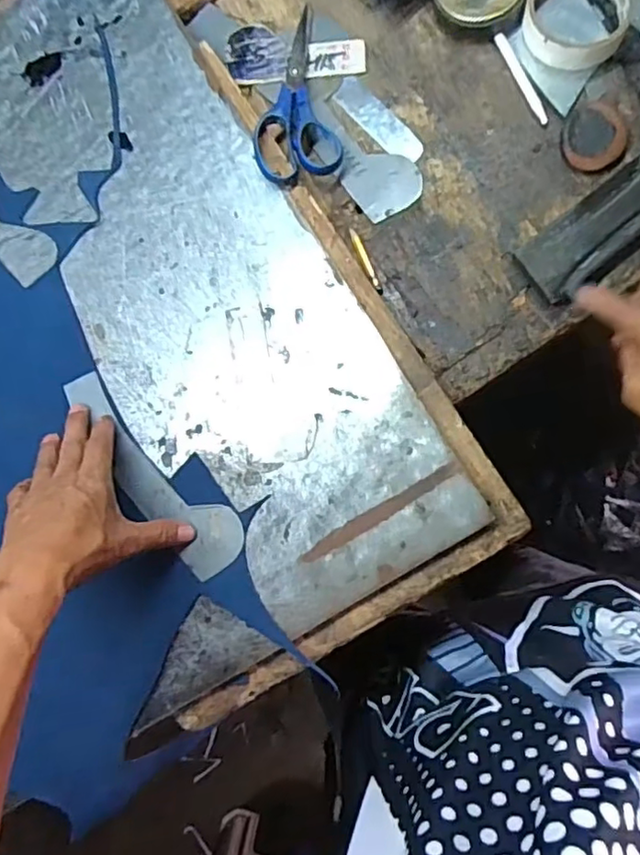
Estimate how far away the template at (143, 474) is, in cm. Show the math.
Edge pixels: (72, 380), (231, 563)
Real span across the line of sight ≈ 20.0 cm
Span in the image = √((231 - 72)² + (563 - 380)²) = 242 px
Focal length ≈ 610 px
Depth = focal length · real span / span in the image = 610 · 20.0 / 242 = 50.4 cm
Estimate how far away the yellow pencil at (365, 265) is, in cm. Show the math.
Edge pixels: (350, 228), (380, 295)
Real span across the line of sight ≈ 6.2 cm
Span in the image = √((380 - 350)² + (295 - 228)²) = 73 px
Depth = focal length · real span / span in the image = 610 · 6.2 / 73 = 51.8 cm
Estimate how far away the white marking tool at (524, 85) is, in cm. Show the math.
Edge pixels: (497, 33), (547, 125)
Real span across the line of sight ≈ 8.7 cm
Span in the image = √((547 - 497)² + (125 - 33)²) = 105 px
Depth = focal length · real span / span in the image = 610 · 8.7 / 105 = 50.5 cm
